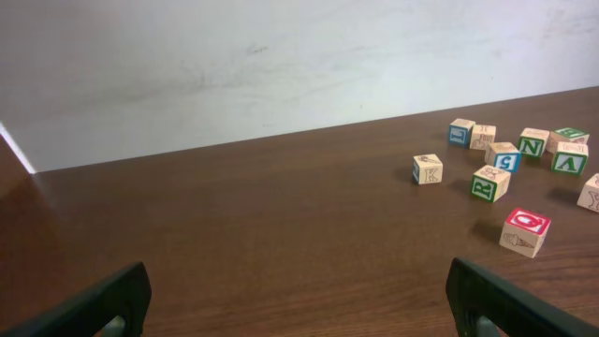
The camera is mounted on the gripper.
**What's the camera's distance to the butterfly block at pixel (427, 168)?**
401 mm

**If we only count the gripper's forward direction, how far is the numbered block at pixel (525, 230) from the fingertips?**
158 mm

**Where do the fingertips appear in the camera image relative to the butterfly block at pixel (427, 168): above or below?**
below

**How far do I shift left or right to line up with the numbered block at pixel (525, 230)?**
right by 212 mm

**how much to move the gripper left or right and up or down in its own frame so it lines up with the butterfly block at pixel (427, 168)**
right by 169 mm, then down by 103 mm

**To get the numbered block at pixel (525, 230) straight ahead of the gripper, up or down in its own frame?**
down

